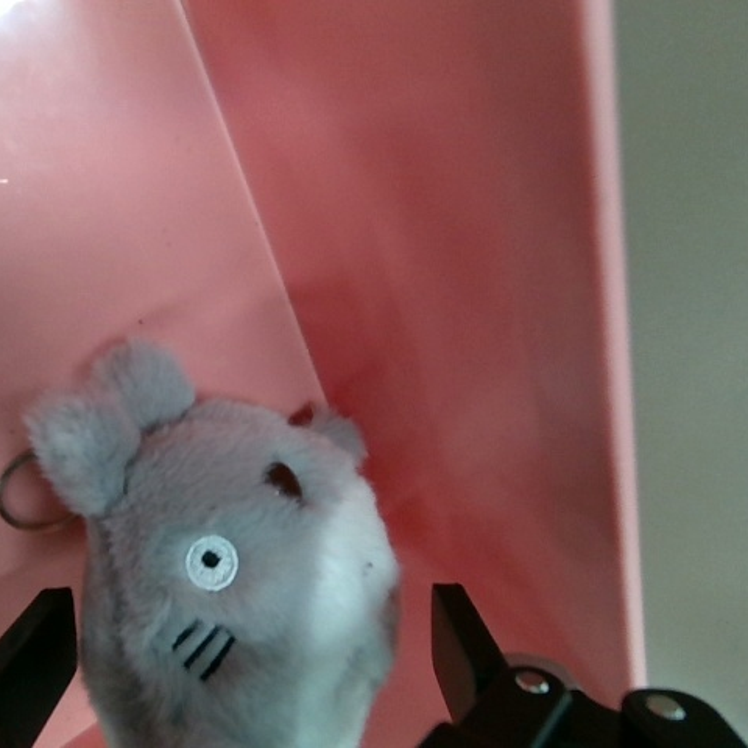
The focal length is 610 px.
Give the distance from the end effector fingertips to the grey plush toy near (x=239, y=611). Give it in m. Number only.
0.058

